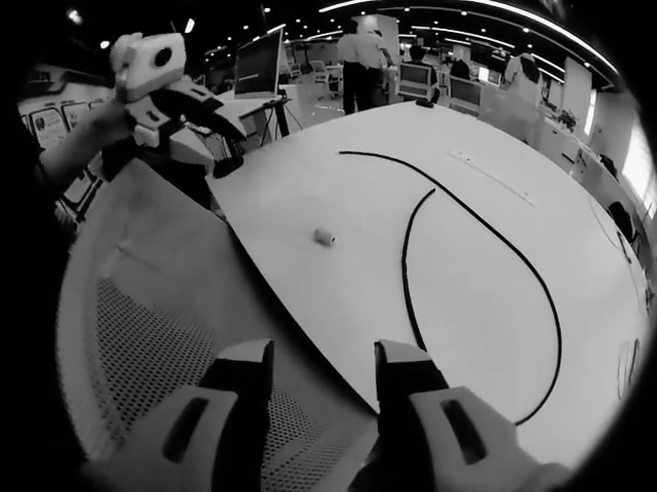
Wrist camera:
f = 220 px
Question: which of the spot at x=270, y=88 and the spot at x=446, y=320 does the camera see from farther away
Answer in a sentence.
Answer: That would be the spot at x=270, y=88.

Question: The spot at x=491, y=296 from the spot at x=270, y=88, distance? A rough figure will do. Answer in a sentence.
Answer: They're about 73cm apart.

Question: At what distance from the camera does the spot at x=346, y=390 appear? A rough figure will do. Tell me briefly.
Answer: 21cm.

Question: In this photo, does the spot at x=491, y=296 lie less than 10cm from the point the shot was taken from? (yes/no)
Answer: no

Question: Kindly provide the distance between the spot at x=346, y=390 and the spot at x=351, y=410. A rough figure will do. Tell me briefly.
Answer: Straight line: 3cm.

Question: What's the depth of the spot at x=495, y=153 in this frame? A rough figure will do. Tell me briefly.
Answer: 51cm.

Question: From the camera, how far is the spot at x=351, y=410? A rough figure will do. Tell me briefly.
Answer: 18cm from the camera.

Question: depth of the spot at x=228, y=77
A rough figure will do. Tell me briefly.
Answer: 343cm, roughly.

